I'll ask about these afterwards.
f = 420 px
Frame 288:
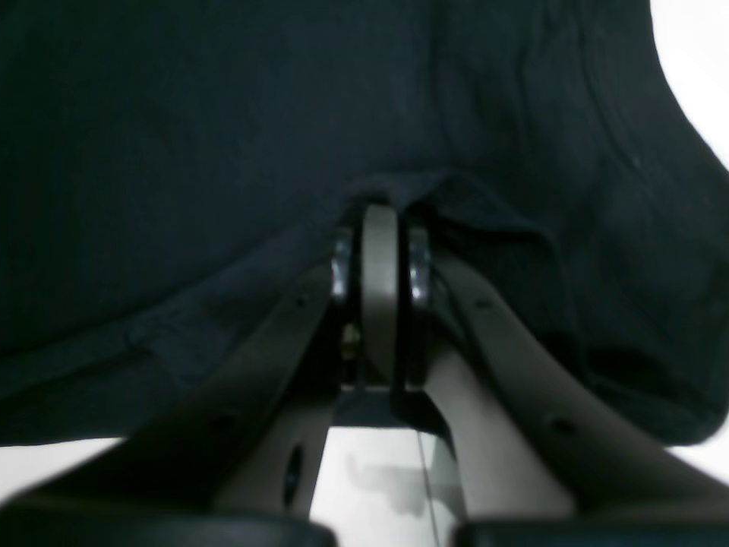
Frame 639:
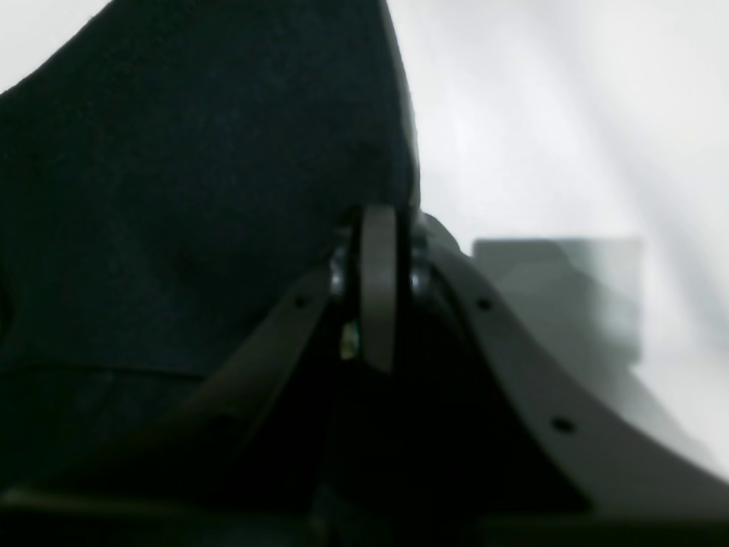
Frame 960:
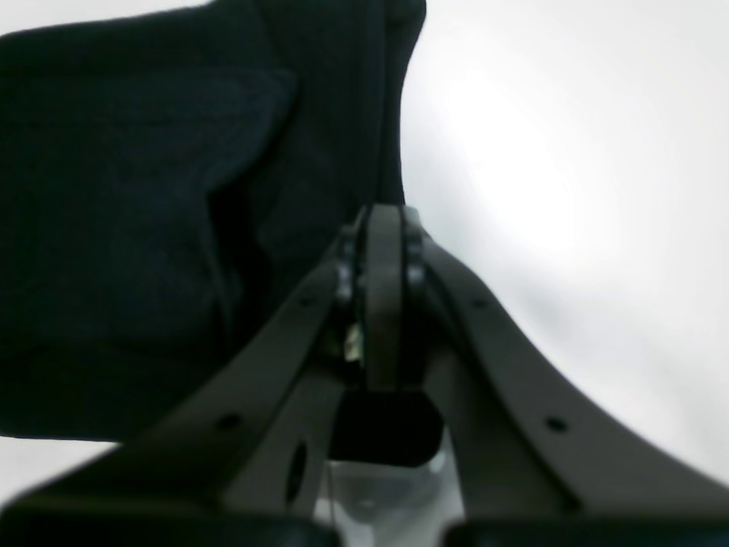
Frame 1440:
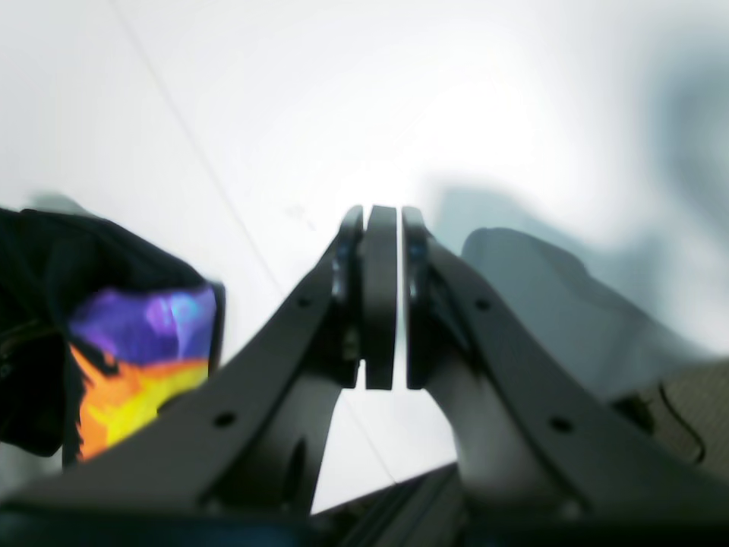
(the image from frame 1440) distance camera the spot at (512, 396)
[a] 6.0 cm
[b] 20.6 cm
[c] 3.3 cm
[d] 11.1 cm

[a] 6.0 cm

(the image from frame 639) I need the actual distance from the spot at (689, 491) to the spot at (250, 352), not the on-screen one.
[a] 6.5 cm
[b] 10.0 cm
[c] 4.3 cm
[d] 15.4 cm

[a] 6.5 cm

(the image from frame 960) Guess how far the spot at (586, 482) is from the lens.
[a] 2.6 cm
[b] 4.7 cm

[b] 4.7 cm

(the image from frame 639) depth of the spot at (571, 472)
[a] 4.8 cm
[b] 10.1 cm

[a] 4.8 cm

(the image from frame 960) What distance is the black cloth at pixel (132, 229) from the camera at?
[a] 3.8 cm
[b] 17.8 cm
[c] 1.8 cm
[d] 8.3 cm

[b] 17.8 cm

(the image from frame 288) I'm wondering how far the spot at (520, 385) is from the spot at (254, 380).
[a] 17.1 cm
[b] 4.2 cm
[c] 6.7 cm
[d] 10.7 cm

[b] 4.2 cm

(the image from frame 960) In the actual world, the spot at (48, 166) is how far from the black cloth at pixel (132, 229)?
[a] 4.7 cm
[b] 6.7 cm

[a] 4.7 cm

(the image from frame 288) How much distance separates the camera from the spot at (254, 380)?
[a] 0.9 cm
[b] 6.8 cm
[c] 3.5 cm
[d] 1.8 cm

[b] 6.8 cm

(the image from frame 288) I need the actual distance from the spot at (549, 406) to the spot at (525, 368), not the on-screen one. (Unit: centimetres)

0.8 cm

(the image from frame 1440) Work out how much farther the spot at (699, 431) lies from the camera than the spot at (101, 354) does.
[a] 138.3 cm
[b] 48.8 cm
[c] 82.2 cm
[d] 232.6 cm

[b] 48.8 cm

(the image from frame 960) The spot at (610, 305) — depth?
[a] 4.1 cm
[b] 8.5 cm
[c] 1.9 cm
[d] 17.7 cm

[d] 17.7 cm

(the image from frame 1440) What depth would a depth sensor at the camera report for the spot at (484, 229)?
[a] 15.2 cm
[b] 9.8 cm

[a] 15.2 cm

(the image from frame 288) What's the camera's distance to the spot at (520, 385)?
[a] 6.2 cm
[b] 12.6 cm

[a] 6.2 cm

